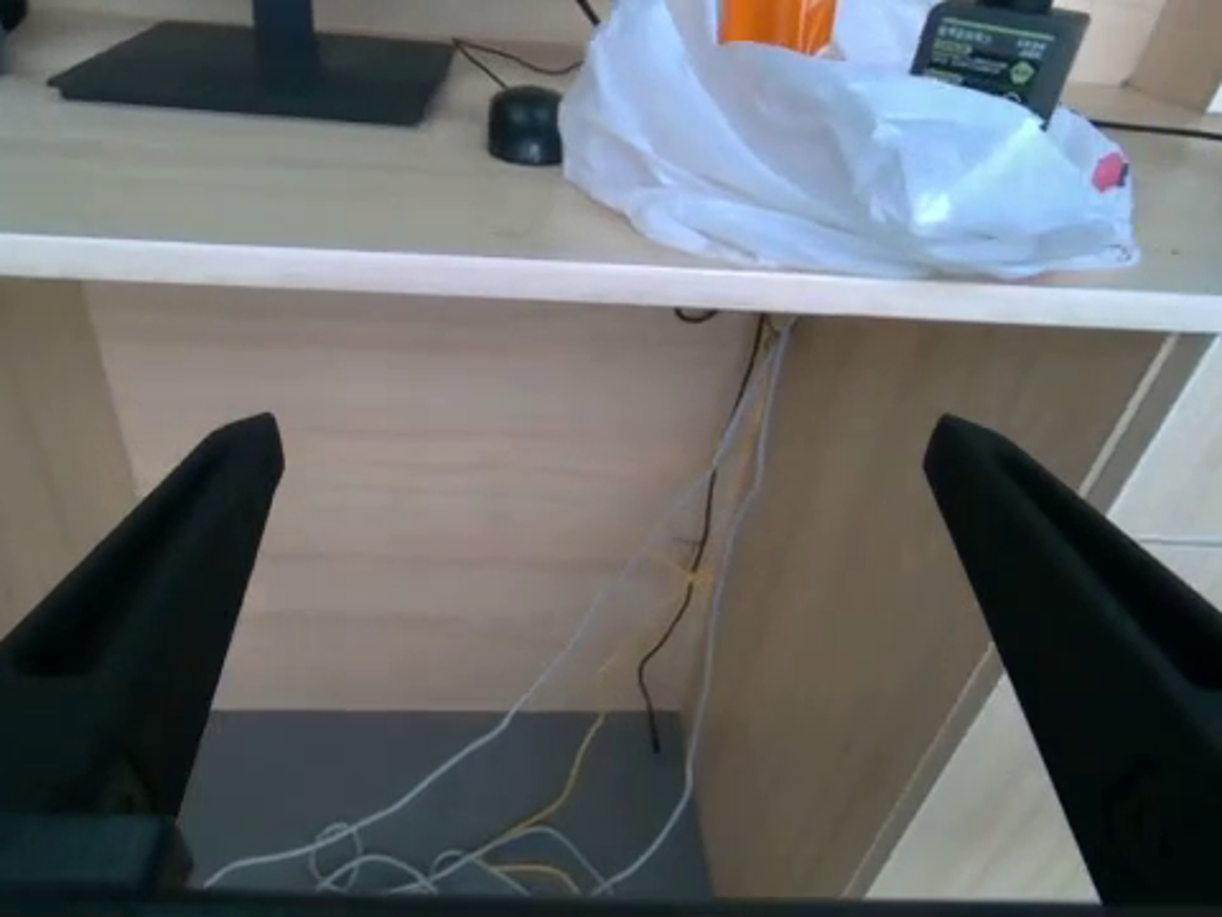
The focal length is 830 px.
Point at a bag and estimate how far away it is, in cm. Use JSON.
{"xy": [780, 156], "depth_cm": 33.2}
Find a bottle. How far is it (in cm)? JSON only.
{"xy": [999, 47], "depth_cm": 36.2}
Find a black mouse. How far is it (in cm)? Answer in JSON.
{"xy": [525, 131], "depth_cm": 45.3}
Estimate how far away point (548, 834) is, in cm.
108.6
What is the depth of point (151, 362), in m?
0.852
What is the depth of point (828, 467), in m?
0.747
